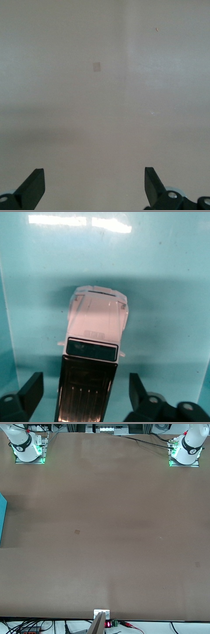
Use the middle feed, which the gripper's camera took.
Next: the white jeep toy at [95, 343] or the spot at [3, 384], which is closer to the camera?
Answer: Should be the white jeep toy at [95, 343].
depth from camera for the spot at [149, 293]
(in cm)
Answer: That's 16.4 cm.
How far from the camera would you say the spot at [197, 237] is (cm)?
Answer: Maybe 14.9 cm.
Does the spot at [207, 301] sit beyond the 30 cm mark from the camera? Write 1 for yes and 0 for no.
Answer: 0
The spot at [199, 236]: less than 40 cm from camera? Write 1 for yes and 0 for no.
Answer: 1
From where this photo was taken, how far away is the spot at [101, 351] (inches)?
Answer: Roughly 5.1 in.
